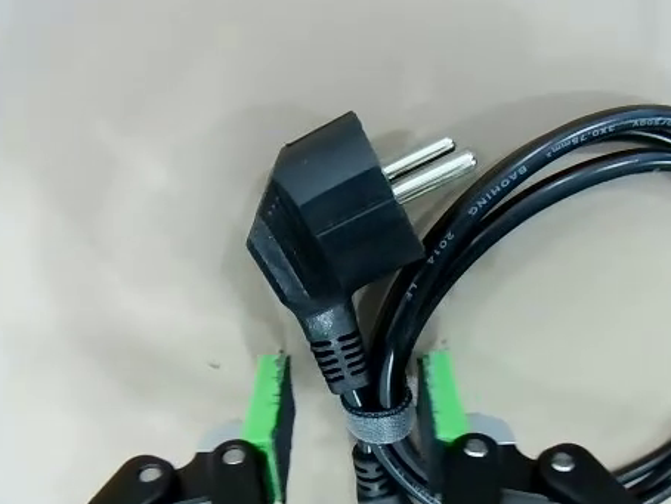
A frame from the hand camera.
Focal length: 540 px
Query: Order the spot at (53, 161) and the plug located at (330, 225) by distance to the camera: which is closest?
Result: The plug located at (330, 225)
Query: In this image, is the spot at (633, 352) over 30 cm away from the camera? True or false?
Result: False
Query: Need depth of the spot at (636, 34) from the camera. Give it in centimetres.
Result: About 12 cm
